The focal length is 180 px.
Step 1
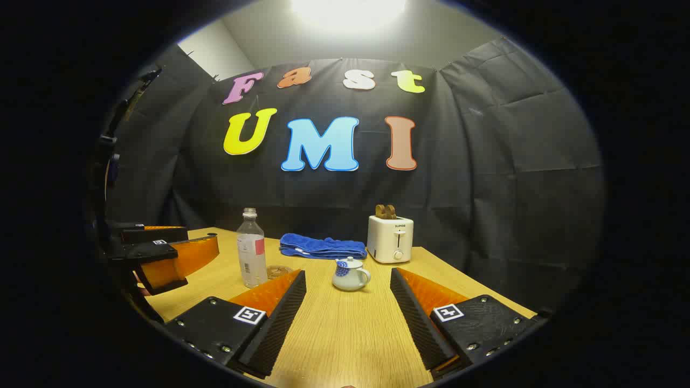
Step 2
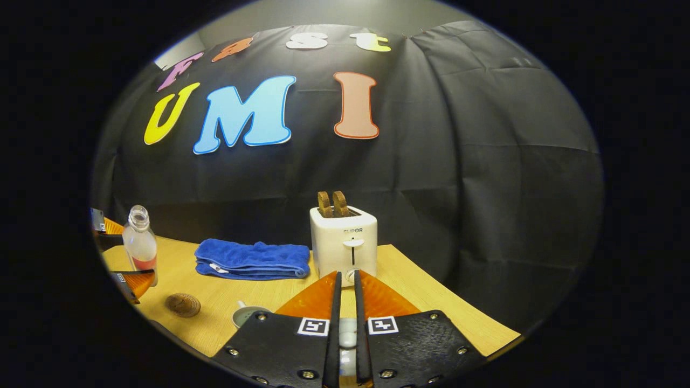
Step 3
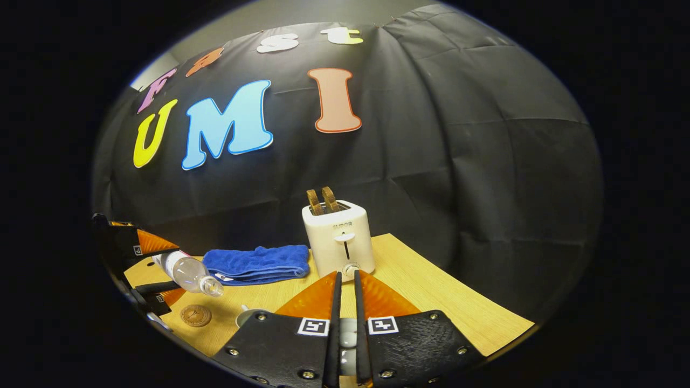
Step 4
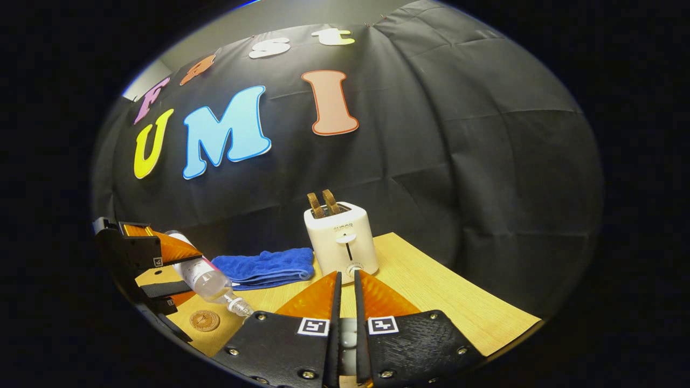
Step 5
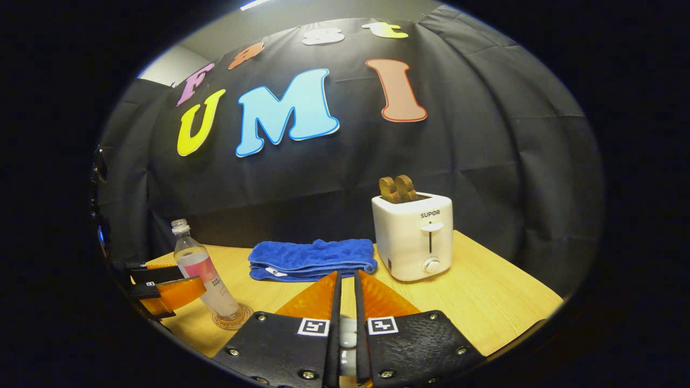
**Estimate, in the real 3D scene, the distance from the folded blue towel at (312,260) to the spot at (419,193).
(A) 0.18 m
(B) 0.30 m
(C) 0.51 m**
B

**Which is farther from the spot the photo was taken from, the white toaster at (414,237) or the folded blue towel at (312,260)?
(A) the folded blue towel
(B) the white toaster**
A

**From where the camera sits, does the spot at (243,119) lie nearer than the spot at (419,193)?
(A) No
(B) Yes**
A

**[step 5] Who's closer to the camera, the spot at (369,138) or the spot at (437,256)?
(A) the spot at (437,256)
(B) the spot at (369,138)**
A

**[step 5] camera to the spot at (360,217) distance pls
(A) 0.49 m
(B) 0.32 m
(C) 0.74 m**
A

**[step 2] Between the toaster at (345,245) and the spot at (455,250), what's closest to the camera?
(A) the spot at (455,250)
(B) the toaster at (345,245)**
B

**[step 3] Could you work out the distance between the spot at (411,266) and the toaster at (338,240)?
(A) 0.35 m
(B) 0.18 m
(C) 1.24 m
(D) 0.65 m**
B

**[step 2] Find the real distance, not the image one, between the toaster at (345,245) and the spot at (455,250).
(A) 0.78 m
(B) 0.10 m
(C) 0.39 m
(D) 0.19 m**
C

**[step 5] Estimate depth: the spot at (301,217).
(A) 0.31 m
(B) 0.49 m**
B

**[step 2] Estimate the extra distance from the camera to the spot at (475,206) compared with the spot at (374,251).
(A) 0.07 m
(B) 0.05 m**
A

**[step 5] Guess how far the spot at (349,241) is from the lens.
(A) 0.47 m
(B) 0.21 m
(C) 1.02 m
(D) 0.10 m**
A

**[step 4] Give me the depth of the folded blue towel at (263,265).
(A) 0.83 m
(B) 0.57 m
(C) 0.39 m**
C

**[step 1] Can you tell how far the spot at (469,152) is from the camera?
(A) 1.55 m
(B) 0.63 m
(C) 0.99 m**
B

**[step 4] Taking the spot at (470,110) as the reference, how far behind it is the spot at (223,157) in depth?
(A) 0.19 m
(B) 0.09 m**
B

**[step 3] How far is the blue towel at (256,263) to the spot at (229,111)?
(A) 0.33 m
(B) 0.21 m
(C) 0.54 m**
C

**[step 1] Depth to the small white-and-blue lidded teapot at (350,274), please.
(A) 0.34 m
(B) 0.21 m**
A

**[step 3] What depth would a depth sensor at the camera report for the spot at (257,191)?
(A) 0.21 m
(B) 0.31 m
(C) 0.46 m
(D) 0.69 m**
C

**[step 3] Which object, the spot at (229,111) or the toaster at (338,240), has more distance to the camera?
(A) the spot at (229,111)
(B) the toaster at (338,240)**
A

